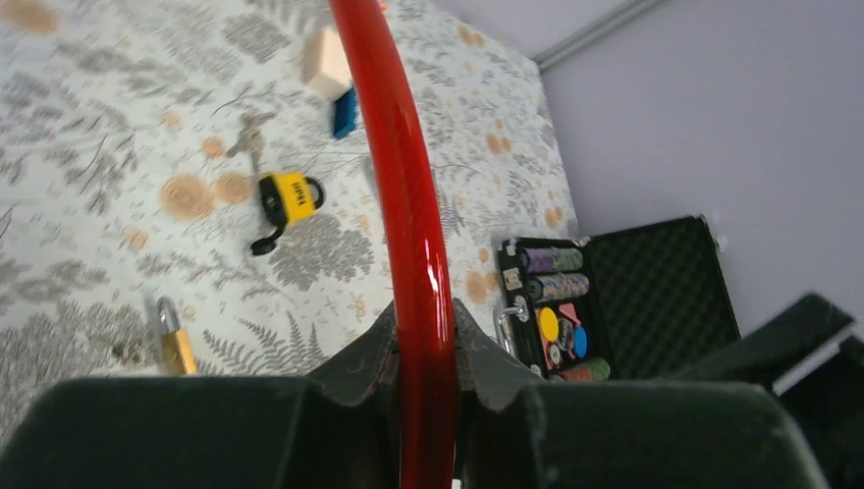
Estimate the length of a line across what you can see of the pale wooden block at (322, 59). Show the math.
Actual size ≈ 7.1 cm
Edges: (316, 35), (333, 100)
Apparent size = √((333 - 316)² + (100 - 35)²) = 67 px
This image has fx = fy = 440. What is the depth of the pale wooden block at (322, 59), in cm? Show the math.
Depth = focal length × actual size / apparent size = 440 × 7.1 / 67 = 46.6 cm
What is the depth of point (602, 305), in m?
0.769
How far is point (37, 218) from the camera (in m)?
0.286
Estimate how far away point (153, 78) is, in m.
0.362
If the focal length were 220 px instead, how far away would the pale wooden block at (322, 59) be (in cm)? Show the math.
Depth = focal length × actual size / apparent size = 220 × 7.1 / 67 = 23.3 cm
